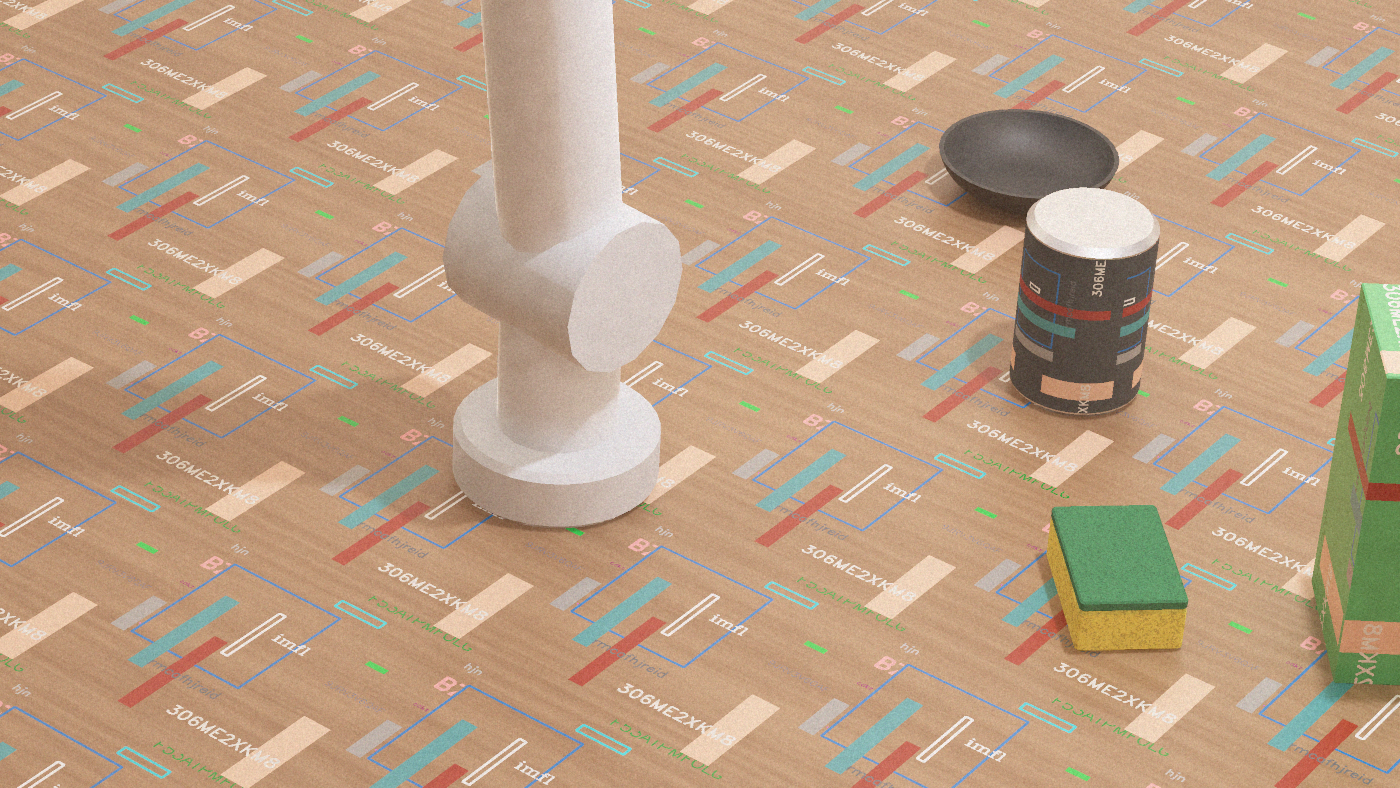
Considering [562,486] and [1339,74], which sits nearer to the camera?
[562,486]

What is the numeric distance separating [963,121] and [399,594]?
1.887 feet

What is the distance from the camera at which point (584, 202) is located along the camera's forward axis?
1.938 m

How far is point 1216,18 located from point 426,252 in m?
0.614

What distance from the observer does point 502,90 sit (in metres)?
1.903

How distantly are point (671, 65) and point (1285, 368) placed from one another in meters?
0.488

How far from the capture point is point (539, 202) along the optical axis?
6.344ft

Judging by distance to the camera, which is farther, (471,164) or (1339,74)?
(1339,74)

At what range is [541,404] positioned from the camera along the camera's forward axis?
2007 mm

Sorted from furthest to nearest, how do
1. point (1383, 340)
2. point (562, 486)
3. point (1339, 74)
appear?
point (1339, 74) → point (562, 486) → point (1383, 340)

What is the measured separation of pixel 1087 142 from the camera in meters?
2.365

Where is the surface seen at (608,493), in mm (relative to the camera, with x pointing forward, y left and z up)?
(2018, 48, -53)

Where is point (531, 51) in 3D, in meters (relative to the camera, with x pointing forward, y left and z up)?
(1.878, 0.083, 0.168)

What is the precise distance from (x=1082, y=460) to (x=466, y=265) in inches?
14.48

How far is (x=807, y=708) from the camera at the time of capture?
190.6cm

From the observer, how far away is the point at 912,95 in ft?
8.026

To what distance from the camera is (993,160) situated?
93.28 inches
